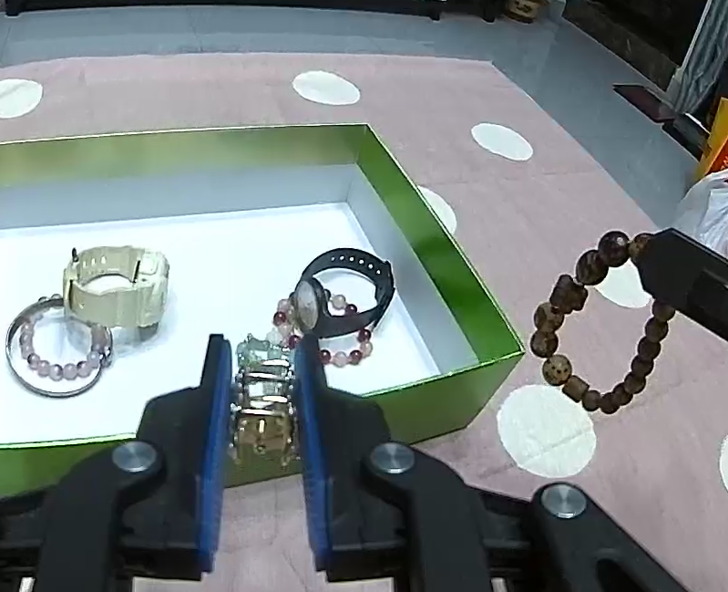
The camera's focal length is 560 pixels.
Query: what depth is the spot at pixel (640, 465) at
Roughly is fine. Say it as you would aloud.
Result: three hundred thirty-two millimetres
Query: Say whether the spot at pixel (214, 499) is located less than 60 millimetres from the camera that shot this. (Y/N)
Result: N
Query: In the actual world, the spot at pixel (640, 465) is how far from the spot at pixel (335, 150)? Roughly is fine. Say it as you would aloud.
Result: three hundred eight millimetres
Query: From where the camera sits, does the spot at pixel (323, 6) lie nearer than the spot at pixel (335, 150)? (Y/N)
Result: N
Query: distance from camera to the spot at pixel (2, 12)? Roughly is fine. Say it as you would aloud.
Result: one thousand four hundred fourteen millimetres
